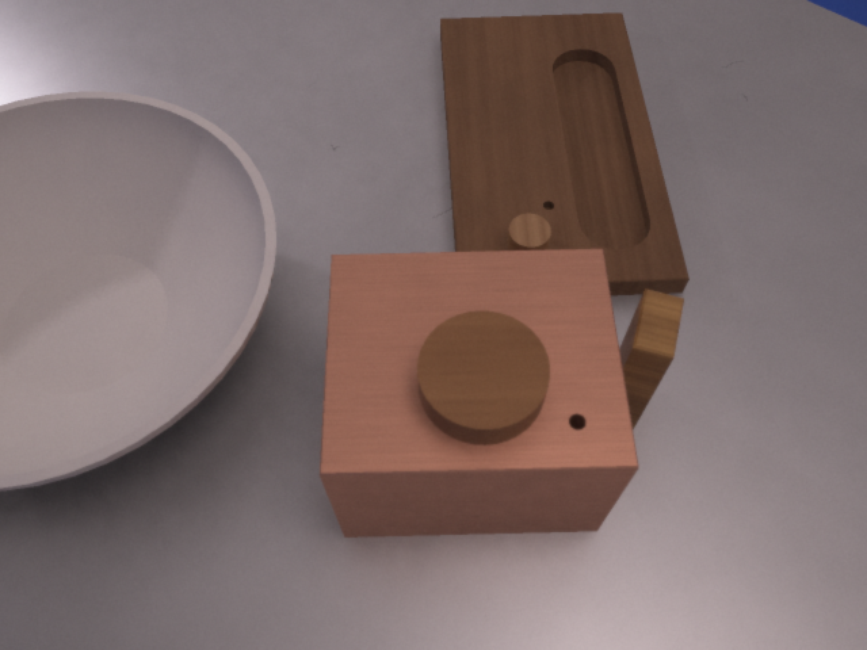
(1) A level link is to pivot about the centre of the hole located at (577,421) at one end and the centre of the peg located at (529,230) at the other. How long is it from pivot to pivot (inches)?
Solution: 4 in
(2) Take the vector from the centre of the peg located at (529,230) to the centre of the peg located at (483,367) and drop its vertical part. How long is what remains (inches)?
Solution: 4 in
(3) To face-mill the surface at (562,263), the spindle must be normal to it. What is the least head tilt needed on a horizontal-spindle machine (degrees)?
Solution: 90 degrees
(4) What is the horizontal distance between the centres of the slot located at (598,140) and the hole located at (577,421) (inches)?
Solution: 7 in
